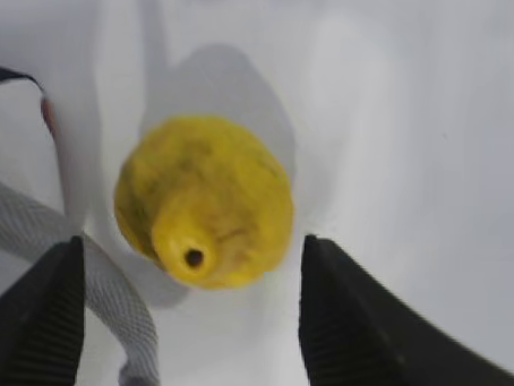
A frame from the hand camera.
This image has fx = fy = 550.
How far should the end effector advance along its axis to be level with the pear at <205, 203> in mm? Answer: 65 mm
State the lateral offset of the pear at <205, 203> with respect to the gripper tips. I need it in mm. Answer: right: 7 mm
